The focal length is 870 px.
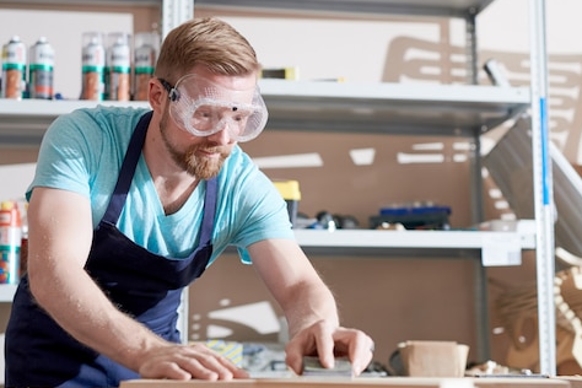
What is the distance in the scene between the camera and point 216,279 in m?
2.84

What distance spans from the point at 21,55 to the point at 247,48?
3.55 feet

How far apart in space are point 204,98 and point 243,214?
0.26 metres

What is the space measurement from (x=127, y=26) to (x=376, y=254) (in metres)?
1.14

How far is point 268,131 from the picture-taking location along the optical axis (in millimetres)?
2911

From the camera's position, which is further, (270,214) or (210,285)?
(210,285)

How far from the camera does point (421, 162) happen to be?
3.01 metres

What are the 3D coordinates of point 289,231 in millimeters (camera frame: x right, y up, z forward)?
(-4, -74, 1701)

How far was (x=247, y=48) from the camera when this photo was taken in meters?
1.65

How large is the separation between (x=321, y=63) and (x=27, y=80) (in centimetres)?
101

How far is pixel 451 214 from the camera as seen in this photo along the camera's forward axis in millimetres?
2903

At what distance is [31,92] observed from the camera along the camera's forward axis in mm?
2475

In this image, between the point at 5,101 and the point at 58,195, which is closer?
the point at 58,195

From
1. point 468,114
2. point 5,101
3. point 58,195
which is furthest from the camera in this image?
point 468,114

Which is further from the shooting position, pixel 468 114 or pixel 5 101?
pixel 468 114

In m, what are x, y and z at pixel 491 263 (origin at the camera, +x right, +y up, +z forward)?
(0.57, -0.20, 2.45)

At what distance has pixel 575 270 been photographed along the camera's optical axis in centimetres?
239

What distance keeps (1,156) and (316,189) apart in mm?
1040

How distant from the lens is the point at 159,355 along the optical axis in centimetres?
108

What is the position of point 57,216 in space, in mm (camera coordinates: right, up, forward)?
(-383, -37, 1417)

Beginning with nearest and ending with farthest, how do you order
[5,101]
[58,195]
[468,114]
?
[58,195] → [5,101] → [468,114]

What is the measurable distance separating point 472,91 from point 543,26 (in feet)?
1.03

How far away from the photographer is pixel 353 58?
3.04m
